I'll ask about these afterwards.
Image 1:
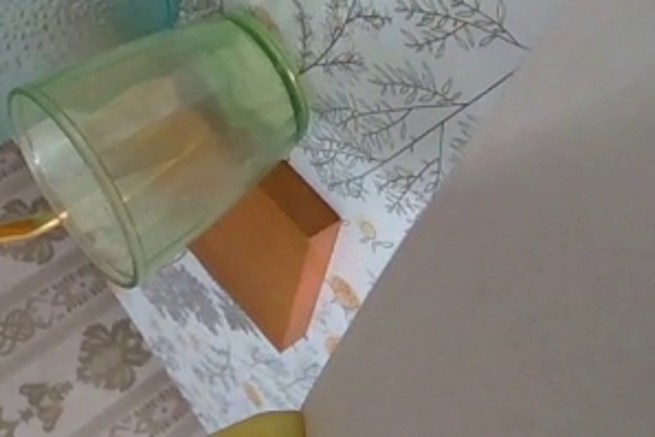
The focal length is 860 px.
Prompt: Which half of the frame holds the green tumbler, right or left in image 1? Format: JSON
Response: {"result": "left"}

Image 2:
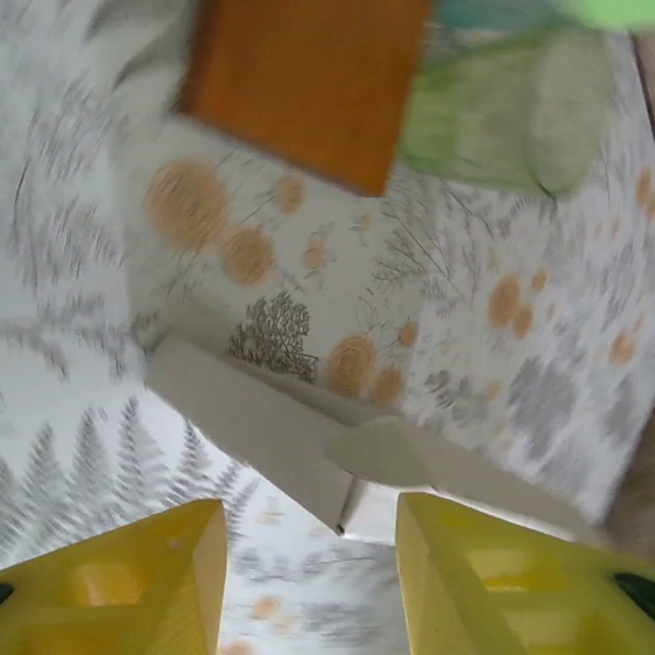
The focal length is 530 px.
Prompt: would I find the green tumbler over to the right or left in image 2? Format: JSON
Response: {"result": "right"}

